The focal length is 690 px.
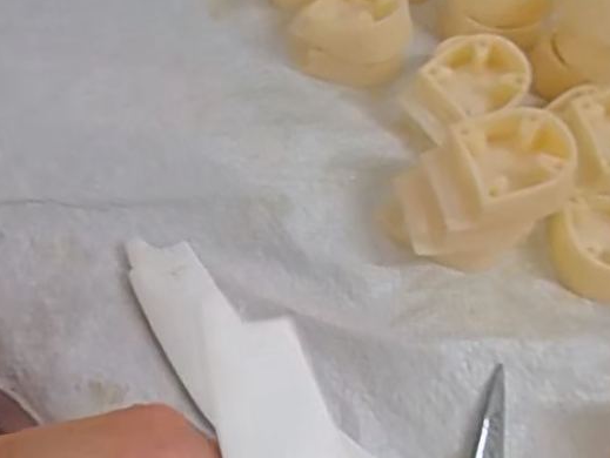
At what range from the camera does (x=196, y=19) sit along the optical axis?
39.9 cm

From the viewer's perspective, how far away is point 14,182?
0.334 metres

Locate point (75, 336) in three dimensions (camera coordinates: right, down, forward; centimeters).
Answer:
(-10.1, 4.8, 31.0)

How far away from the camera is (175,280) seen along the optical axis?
318mm

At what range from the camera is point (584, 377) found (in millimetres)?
305

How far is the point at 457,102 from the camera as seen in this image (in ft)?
1.200

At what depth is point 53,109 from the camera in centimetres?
35.0

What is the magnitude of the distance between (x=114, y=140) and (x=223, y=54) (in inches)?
3.17

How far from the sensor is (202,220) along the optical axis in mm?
334

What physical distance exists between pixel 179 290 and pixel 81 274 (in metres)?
0.047

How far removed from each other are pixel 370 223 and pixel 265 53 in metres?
0.123

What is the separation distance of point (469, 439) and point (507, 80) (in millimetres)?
177

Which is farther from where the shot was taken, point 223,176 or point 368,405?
point 223,176

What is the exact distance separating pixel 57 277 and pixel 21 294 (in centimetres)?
1.7

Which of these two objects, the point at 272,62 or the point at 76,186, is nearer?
the point at 76,186

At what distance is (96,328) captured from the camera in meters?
0.311

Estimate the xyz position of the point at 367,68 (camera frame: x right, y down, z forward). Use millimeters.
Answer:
(34, -87, 372)

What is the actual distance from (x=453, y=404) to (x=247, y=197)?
0.136 meters

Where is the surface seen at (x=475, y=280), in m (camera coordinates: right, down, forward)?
(0.082, 0.025, 0.331)

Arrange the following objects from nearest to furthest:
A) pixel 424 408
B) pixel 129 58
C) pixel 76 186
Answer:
1. pixel 424 408
2. pixel 76 186
3. pixel 129 58

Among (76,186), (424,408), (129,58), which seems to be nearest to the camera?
(424,408)

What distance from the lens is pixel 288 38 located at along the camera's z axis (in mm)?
390

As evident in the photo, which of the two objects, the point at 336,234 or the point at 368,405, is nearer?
the point at 368,405
